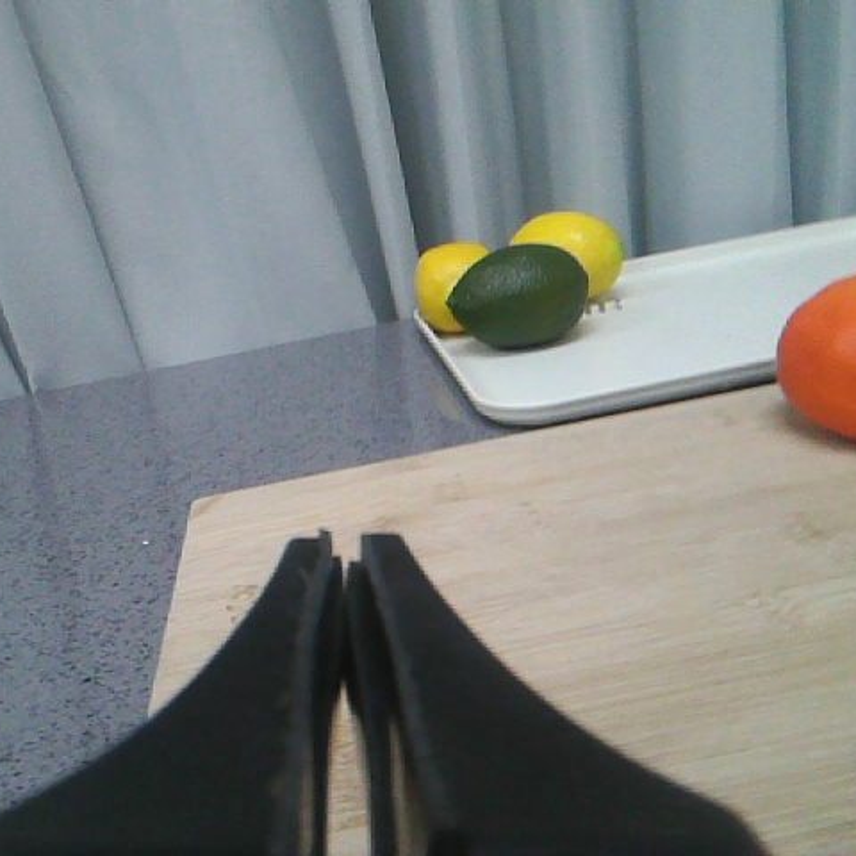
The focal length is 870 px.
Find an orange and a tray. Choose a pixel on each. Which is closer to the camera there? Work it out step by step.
Orange: at (847, 339), depth ≈ 31.7 cm
Tray: at (689, 321), depth ≈ 54.9 cm
Depths: 31.7 < 54.9
Closer: orange
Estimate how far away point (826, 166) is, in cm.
72.1
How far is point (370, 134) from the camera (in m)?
0.67
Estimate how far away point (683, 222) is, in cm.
73.2
